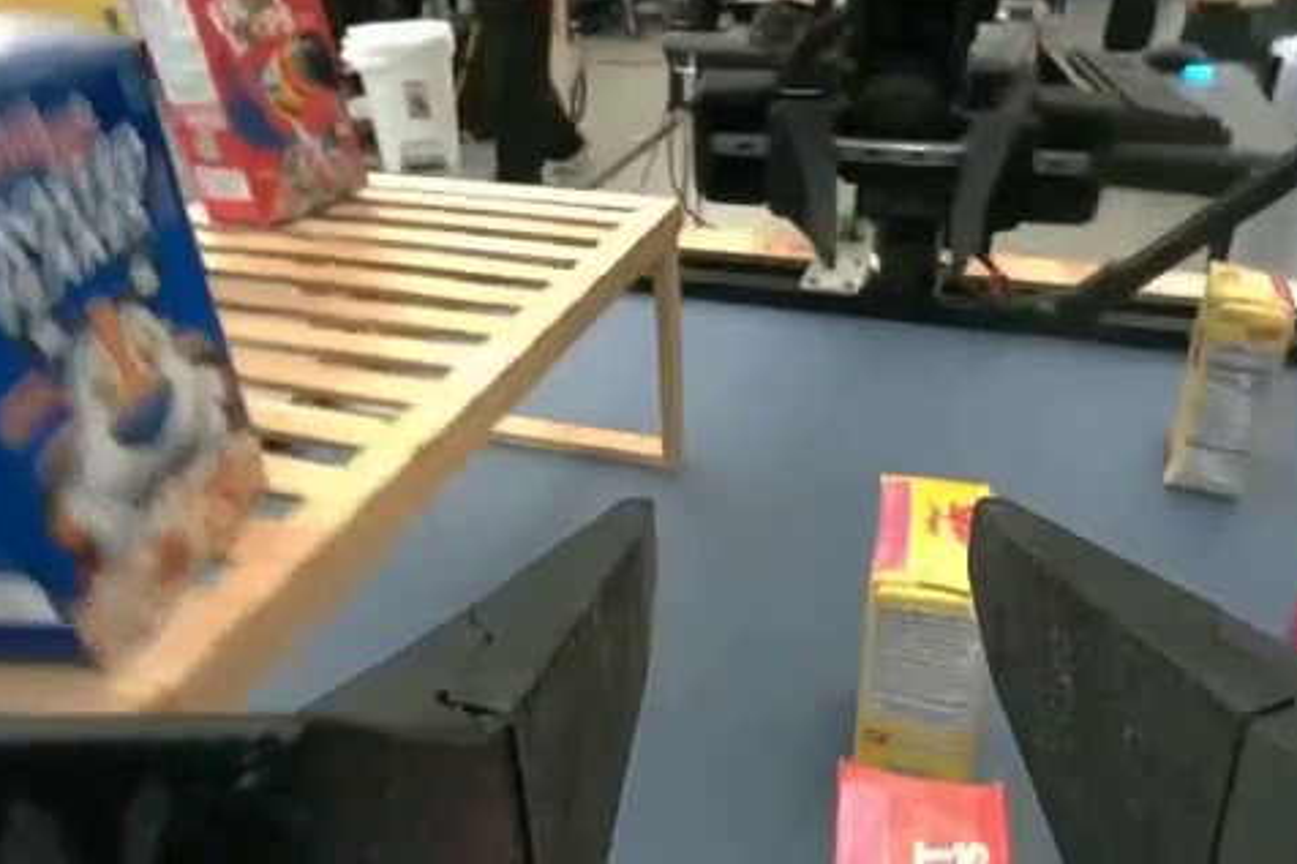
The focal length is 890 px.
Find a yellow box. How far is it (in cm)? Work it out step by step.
Pixel: (1246, 322)
Endpoints: (1200, 489), (1258, 274)
Size in the image = √((1258 − 1200)² + (489 − 274)²) = 223 px
Physical size ≈ 12.9 cm
Distance from the camera = focal length × physical size ÷ size in the image = 890 × 12.9 ÷ 223 = 51.5 cm
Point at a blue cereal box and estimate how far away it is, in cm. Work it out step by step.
Pixel: (58, 453)
Endpoints: (59, 25), (59, 660)
Size in the image = 660 − 25 = 635 px
Physical size ≈ 13.1 cm
Distance from the camera = focal length × physical size ÷ size in the image = 890 × 13.1 ÷ 635 = 18.4 cm
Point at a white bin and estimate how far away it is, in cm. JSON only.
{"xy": [396, 55], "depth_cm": 359.1}
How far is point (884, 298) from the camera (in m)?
0.740
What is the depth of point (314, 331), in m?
0.338
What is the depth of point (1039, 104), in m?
0.369
